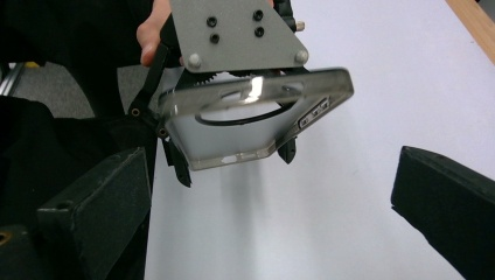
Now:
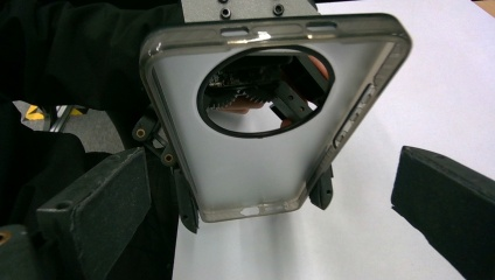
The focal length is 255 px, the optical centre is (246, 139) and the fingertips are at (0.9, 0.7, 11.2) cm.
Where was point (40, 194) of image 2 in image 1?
[17, 166]
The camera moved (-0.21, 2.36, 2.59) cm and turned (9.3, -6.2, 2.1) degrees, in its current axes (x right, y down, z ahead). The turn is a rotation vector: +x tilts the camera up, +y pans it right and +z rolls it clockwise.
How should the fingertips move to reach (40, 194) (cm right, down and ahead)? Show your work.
Same point in image 1: (17, 166)
Lens distortion: small
With the camera's turn undone = (17, 166) rotated by (-9.3, 6.2, -2.1) degrees = (58, 212)
Disparity in x = 58 - 40 = 18 px
Pixels from centre = 58 - 246 = -188 px
Depth = (focal length × move right - pixels from centre × move ahead) / disparity = (255 × (-0.21) - (-188) × 2.59) / 18 = (-53.55 - (-486.92)) / 18 = 433.37 / 18 = 24.1 cm
Right of the camera ≈ -19.8 cm
Down from the camera ≈ 5.2 cm
From the fingertips = (right, down, depth) - fingertips = (-19.8, 5.2, 24.1) - (0.9, 0.7, 11.2) = (-20.7, 4.5, 12.9) cm
Between the fingers? no
